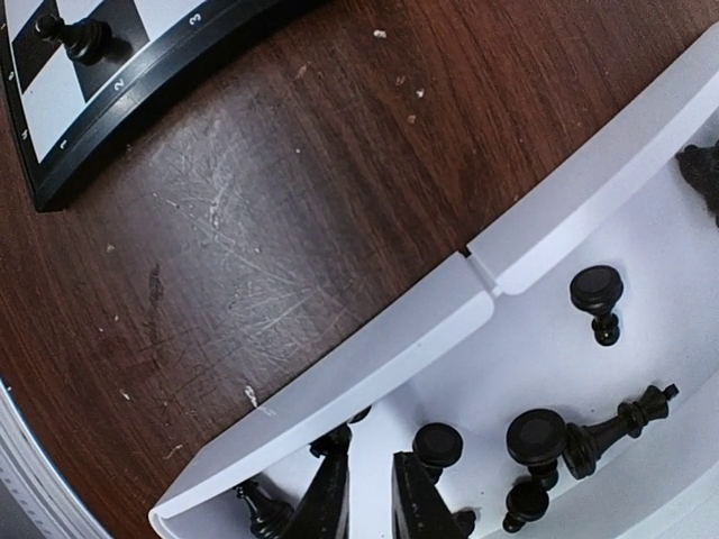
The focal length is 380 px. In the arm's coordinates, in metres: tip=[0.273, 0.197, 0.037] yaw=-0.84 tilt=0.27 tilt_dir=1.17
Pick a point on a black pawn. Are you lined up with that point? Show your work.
Black pawn: at (598, 286)
Going straight down, the gripper lands at: (379, 421)
Offset right in the image ≈ 0.060 m
Offset up in the image ≈ 0.047 m
Image right, in the arm's axes = (cos(yaw), sin(yaw)) = (cos(-0.84), sin(-0.84)) = (0.667, -0.745)
Image up, in the arm's axes = (-sin(yaw), cos(yaw)) = (0.745, 0.667)
Move = offset right × image right + offset up × image up = 0.060 × (0.667, -0.745) + 0.047 × (0.745, 0.667) = (0.075, -0.013) m
Goal = tip + move = (0.273, 0.197) + (0.075, -0.013) = (0.348, 0.184) m
Length of the move = √(0.075² + (-0.013)²) = 0.076 m
Lined up (within 0.02 m)? 0.076 ≥ 0.02, so no
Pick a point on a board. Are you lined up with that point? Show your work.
Board: at (69, 106)
Going straight down, the gripper lands at: (379, 421)
Offset right in the image ≈ -0.102 m
Offset up in the image ≈ 0.110 m
Image right, in the arm's axes = (cos(yaw), sin(yaw)) = (cos(-0.84), sin(-0.84)) = (0.667, -0.745)
Image up, in the arm's axes = (-sin(yaw), cos(yaw)) = (0.745, 0.667)
Move = offset right × image right + offset up × image up = -0.102 × (0.667, -0.745) + 0.110 × (0.745, 0.667) = (0.014, 0.149) m
Goal = tip + move = (0.273, 0.197) + (0.014, 0.149) = (0.287, 0.346) m
Length of the move = √(0.014² + 0.149²) = 0.150 m
Lined up (within 0.02 m)? 0.150 ≥ 0.02, so no
